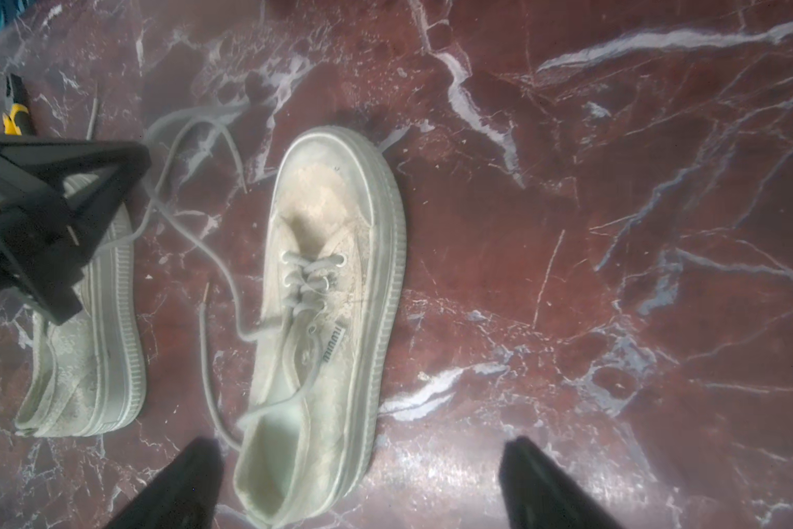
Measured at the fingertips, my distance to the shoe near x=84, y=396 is 337 millimeters.
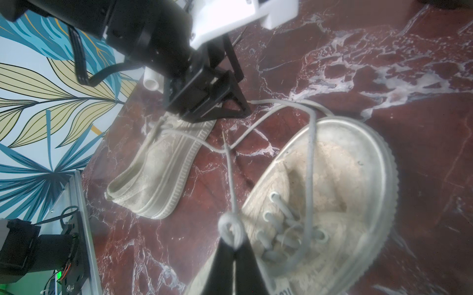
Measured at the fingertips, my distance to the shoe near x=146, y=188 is 180 millimeters.
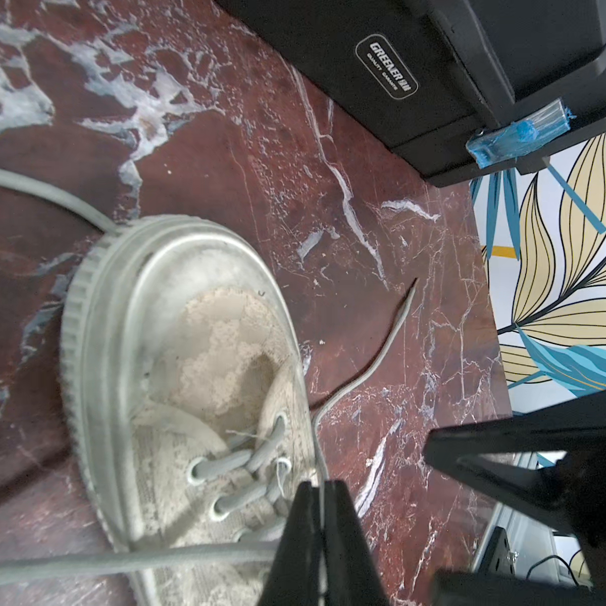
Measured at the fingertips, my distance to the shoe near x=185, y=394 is 65 millimeters.
